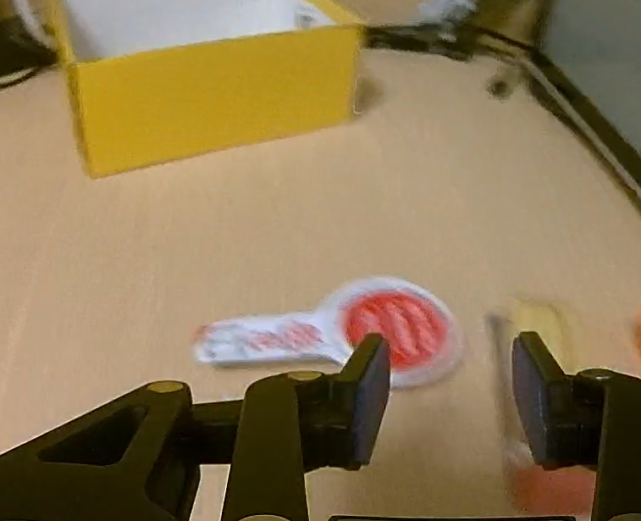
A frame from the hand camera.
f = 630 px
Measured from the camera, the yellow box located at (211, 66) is 39.0 cm away.
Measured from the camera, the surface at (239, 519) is 6.9 cm away.
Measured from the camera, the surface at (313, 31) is 41.0 cm away.
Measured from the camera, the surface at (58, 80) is 48.5 cm away.
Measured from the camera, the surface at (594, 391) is 9.4 cm away.
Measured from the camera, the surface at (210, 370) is 30.0 cm away.
